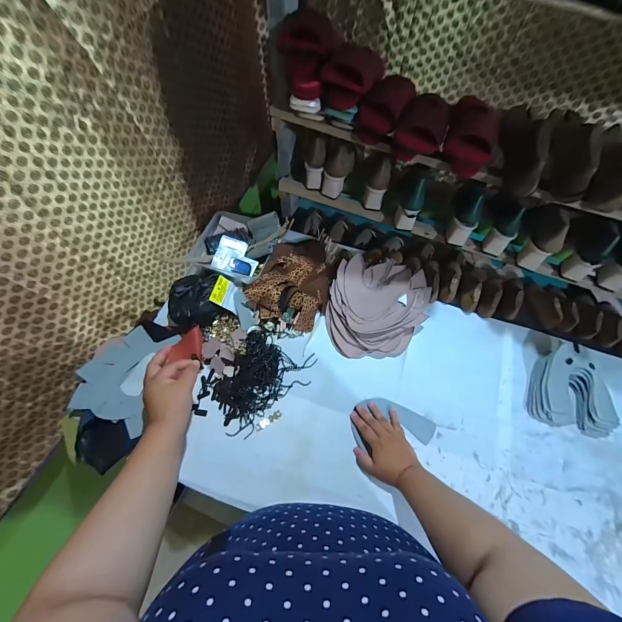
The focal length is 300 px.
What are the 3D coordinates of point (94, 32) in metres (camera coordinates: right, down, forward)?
(-0.342, -0.442, 0.477)

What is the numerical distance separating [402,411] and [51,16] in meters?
0.89

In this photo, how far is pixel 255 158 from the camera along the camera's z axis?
42.55 inches

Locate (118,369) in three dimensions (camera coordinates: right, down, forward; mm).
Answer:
(-420, 127, 658)

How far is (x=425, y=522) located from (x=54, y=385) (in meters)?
0.77

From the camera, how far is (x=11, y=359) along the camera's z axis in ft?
1.81

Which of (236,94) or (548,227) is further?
(236,94)

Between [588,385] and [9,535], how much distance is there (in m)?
1.38

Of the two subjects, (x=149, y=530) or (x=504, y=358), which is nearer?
(x=149, y=530)

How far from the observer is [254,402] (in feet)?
2.16

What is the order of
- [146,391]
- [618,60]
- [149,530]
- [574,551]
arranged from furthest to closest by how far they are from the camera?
[618,60] → [574,551] → [146,391] → [149,530]

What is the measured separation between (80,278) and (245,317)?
0.34m

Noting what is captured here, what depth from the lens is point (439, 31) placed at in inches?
28.37

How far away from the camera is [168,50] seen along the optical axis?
0.60 m

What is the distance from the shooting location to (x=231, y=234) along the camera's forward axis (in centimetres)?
86.1

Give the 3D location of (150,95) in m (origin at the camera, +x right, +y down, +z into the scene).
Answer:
(-0.327, -0.440, 0.614)

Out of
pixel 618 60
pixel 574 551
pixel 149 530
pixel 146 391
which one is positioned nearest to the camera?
pixel 149 530

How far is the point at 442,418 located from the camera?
664 mm

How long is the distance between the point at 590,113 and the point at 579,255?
0.36m

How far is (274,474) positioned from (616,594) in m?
0.64

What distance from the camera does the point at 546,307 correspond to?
77.5 cm

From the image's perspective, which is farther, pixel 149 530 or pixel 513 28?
pixel 513 28

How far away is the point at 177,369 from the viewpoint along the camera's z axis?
52.6cm
